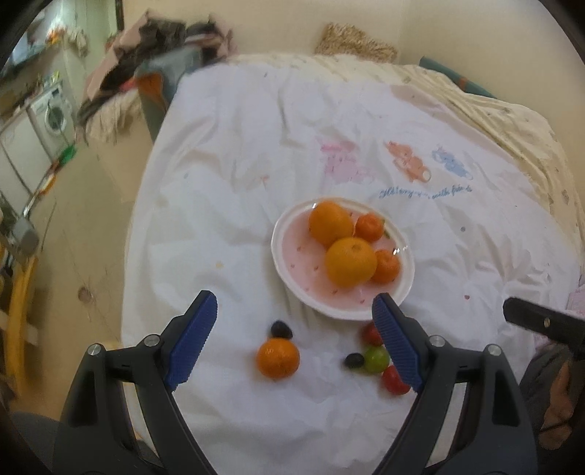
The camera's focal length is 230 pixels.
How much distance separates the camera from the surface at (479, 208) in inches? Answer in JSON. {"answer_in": 14.3}
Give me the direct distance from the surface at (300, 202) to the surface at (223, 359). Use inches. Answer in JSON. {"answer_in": 9.2}
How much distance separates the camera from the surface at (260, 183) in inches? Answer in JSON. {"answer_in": 14.0}
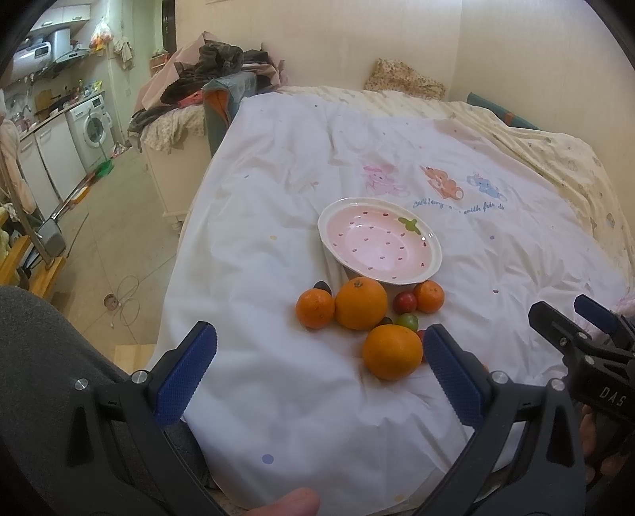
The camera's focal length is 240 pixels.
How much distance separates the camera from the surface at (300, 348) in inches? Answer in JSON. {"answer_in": 9.5}
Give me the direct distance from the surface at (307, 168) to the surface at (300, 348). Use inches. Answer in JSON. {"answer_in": 15.3}
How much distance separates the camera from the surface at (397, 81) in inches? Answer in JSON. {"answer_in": 54.1}
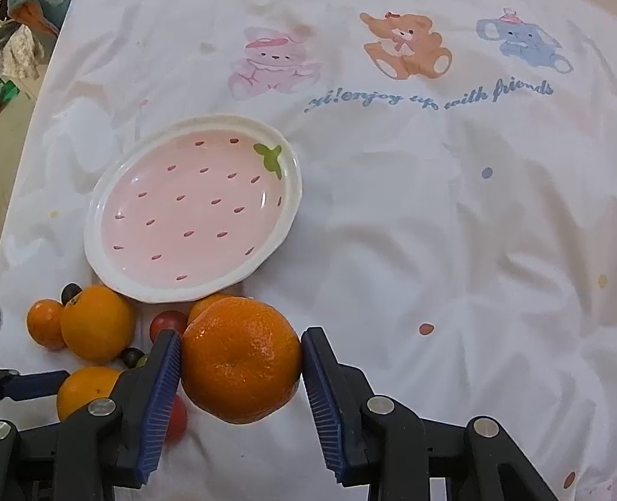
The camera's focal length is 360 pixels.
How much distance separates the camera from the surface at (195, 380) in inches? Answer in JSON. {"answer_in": 4.1}
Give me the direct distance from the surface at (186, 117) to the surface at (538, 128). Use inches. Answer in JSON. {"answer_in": 14.2}
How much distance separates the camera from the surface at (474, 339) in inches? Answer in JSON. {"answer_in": 8.4}
